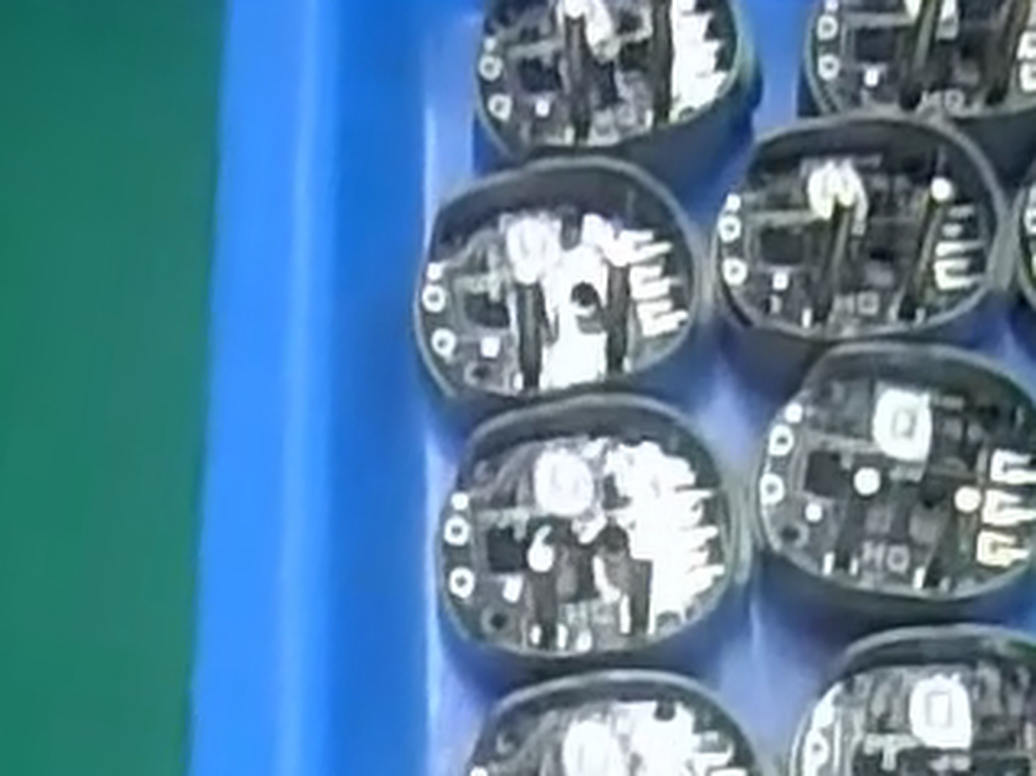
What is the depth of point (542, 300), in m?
0.172
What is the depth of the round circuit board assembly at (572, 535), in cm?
16.6
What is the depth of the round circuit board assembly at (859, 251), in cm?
17.3
